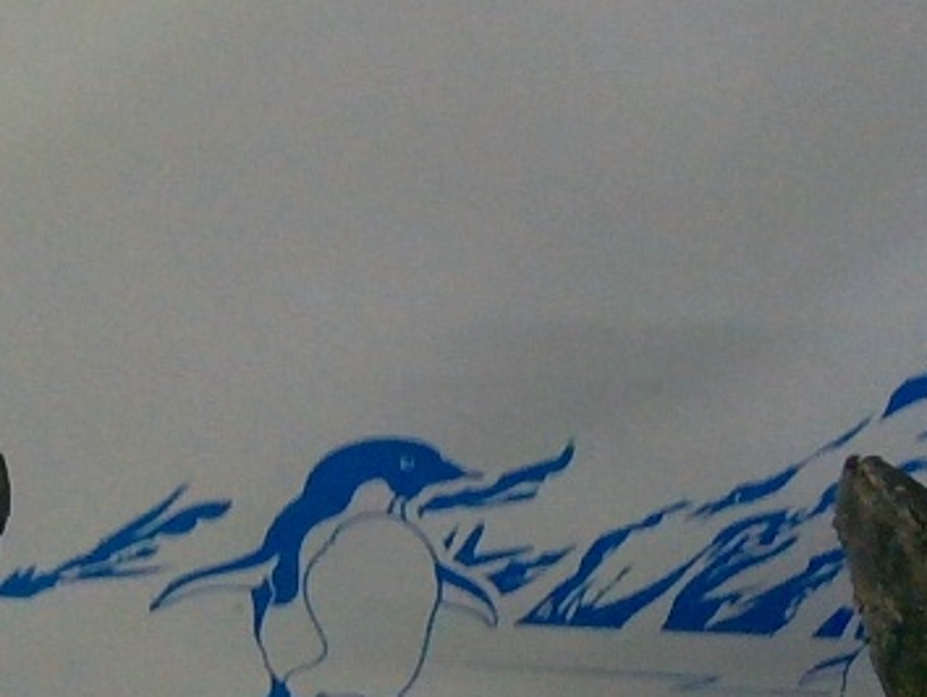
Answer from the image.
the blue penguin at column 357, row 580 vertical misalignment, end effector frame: down 16.4cm
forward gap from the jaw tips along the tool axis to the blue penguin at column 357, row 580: 14.3cm
